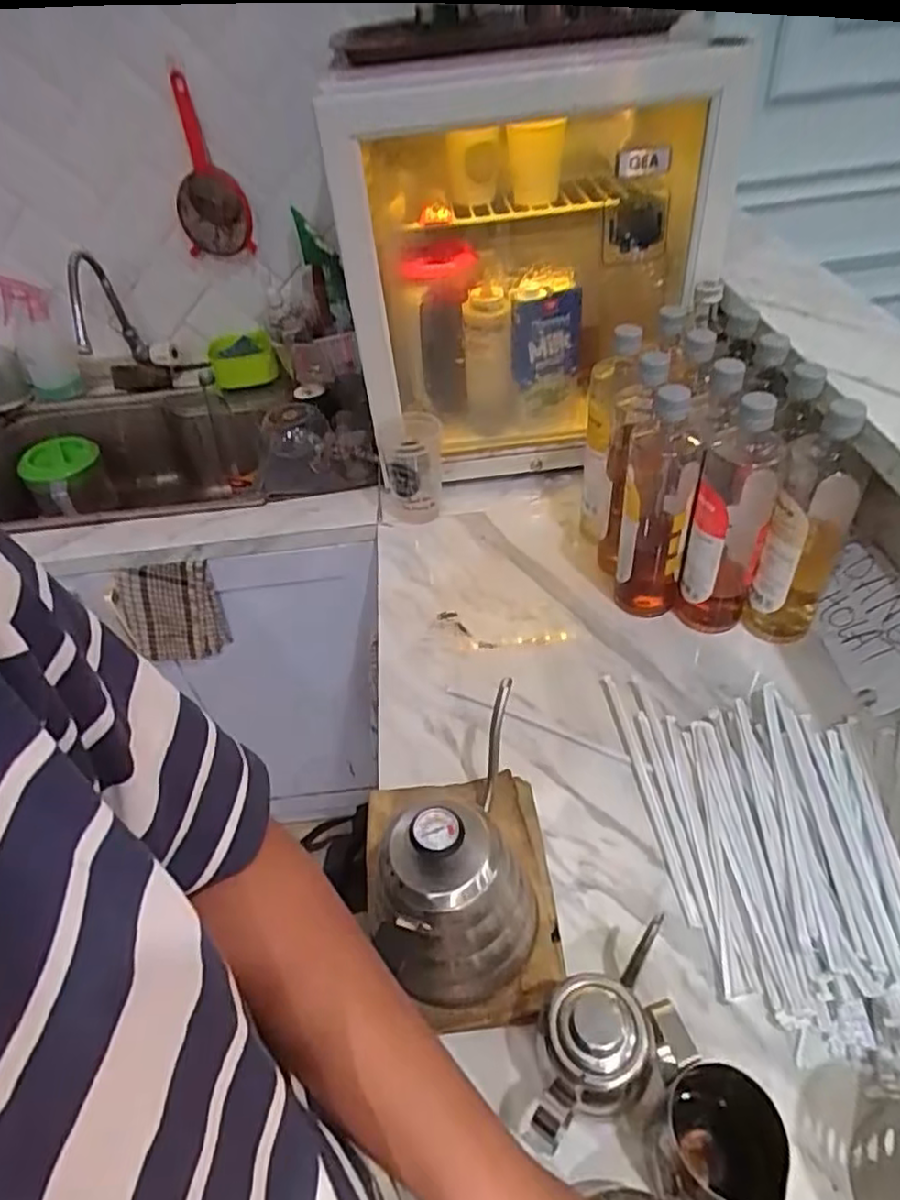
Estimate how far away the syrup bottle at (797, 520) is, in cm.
67.9
